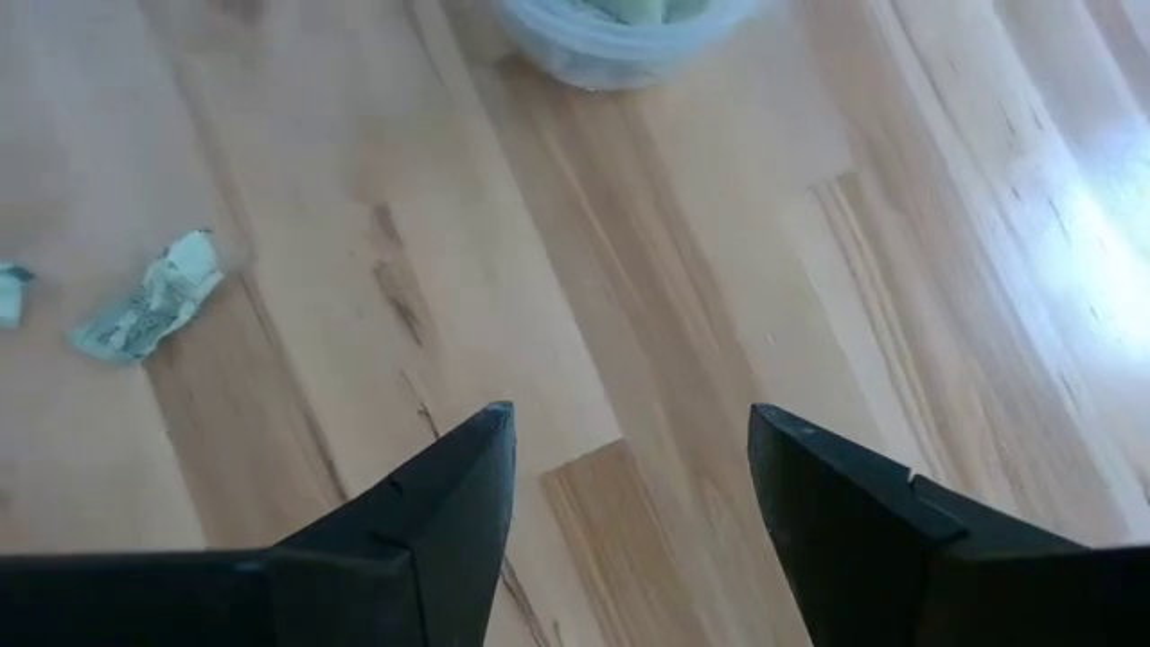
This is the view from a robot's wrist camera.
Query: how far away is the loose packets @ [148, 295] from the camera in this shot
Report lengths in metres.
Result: 0.172 m
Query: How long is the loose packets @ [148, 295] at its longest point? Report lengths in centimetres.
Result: 4.7 cm
